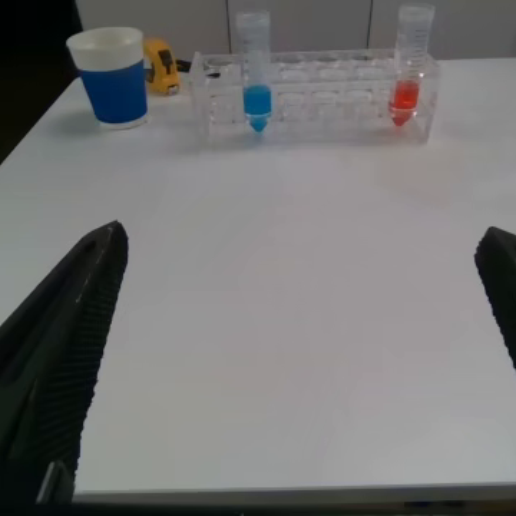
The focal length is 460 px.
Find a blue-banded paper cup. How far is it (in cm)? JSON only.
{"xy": [105, 49], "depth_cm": 45.6}
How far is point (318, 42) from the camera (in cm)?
131.4
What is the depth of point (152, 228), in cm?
37.2
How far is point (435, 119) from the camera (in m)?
0.499
